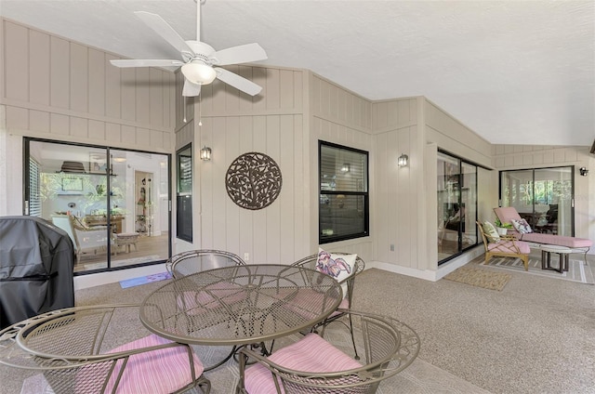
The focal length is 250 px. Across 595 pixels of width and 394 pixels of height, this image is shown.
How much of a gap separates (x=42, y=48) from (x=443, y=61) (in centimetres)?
545

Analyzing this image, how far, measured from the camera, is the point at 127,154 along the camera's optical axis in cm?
451

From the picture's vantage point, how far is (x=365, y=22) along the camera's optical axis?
2582mm

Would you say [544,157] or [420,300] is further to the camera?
[544,157]

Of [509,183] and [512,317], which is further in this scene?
[509,183]

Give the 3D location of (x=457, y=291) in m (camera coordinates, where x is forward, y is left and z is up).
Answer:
(3.66, -2.35, -1.38)

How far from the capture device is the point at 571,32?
7.81 feet

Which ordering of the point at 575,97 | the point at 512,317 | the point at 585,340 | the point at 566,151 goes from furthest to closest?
the point at 566,151 → the point at 575,97 → the point at 512,317 → the point at 585,340

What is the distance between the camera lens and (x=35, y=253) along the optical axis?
239 centimetres

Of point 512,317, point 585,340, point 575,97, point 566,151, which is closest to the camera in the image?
point 585,340

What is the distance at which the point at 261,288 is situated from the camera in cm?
198

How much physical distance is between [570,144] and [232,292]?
8.77 m

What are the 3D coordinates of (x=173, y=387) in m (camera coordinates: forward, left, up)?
(1.28, 0.64, -0.98)

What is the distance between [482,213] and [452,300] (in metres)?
4.33

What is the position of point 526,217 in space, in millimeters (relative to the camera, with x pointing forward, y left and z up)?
(7305, -6709, -612)

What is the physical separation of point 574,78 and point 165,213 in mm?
6555

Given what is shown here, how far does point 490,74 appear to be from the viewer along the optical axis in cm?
324

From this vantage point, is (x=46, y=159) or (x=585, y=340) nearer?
(x=585, y=340)

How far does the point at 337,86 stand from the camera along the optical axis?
4.20 meters

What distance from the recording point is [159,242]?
494cm

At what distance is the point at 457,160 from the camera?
5.18 meters

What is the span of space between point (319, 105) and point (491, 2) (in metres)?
2.23

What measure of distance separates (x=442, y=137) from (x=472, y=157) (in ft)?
6.02
